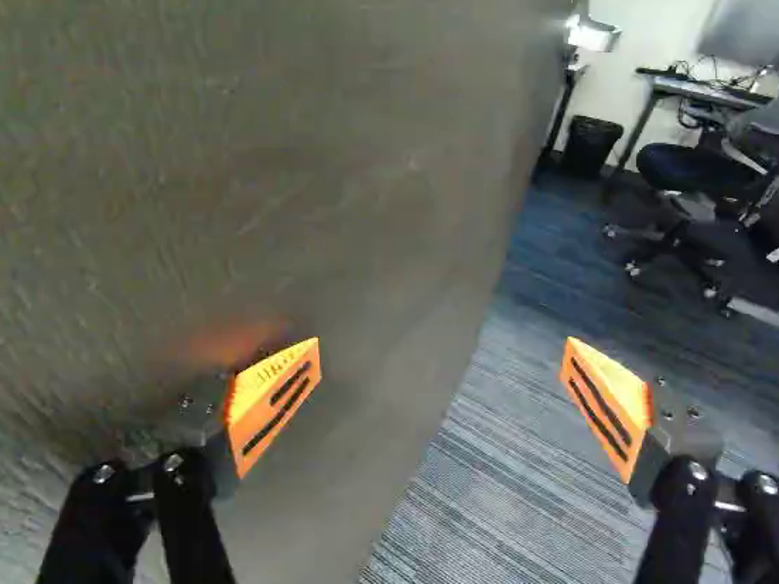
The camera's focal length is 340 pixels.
1. Which is farther out, the wheeled chair or the small black bin?
The small black bin.
2. Find the true width of the small black bin.
33 centimetres.
3. How far back from the lens is the screen?
185 centimetres.
